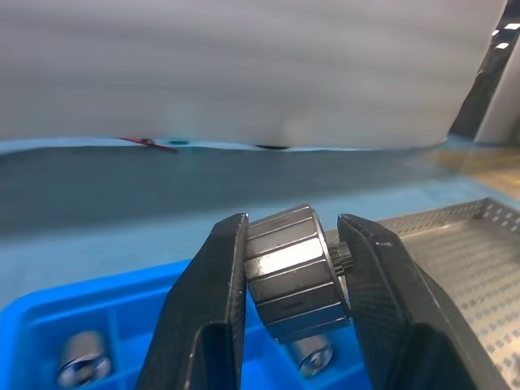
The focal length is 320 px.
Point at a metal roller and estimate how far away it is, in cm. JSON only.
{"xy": [298, 292], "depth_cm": 8.2}
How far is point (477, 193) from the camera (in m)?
0.639
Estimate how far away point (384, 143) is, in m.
0.817
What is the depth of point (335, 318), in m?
0.084
